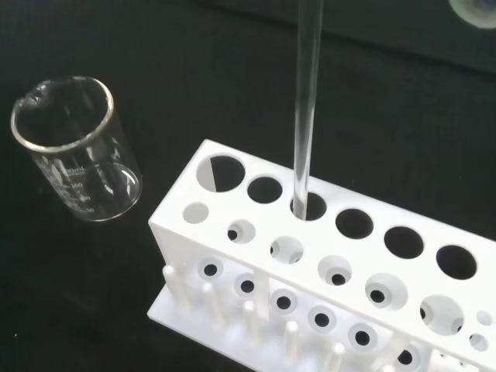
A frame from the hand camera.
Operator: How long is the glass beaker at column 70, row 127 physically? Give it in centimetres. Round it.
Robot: 11
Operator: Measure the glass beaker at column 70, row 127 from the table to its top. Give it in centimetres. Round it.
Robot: 10
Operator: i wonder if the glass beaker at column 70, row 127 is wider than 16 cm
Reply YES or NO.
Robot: NO
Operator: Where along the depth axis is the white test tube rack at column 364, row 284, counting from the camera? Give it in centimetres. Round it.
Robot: 26
